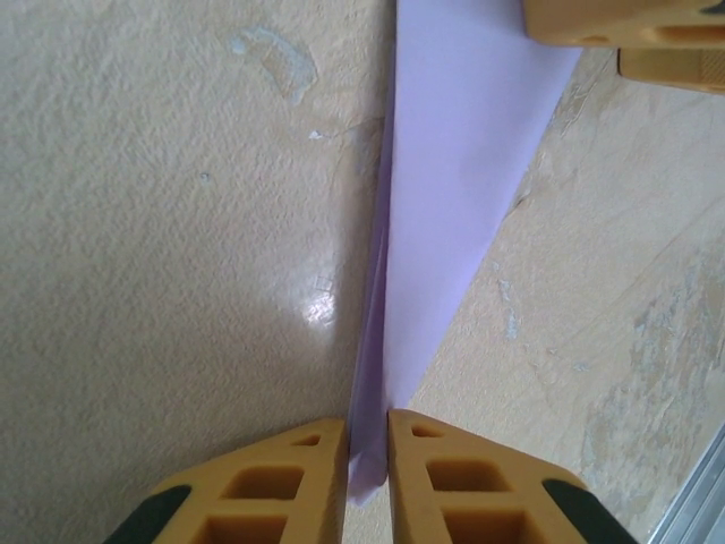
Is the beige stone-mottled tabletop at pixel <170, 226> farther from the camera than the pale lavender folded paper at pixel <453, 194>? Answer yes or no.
No.
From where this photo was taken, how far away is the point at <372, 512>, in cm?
10.3cm.
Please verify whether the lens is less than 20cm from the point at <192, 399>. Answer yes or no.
Yes.
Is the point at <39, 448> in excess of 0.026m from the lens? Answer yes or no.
Yes.
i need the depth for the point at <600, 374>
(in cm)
15.6cm.
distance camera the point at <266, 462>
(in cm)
7.1cm.
